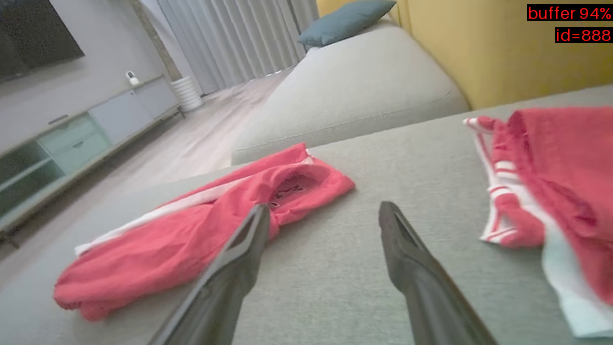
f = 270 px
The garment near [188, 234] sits 23.6 cm from the camera.
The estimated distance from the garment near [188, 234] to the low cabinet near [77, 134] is 242.1 cm.
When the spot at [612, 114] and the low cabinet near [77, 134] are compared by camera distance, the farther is the low cabinet near [77, 134].
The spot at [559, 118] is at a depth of 17.0 cm.
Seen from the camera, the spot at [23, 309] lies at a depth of 32.0 cm.
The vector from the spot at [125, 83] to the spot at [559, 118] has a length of 345.0 cm.
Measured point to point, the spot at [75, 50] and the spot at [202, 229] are 306.9 cm apart.
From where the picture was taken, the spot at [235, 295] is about 7.5 cm away.
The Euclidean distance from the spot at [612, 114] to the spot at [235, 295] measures 24.4 cm.
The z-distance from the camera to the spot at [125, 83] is 285.4 cm.
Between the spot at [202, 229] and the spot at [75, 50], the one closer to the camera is the spot at [202, 229].
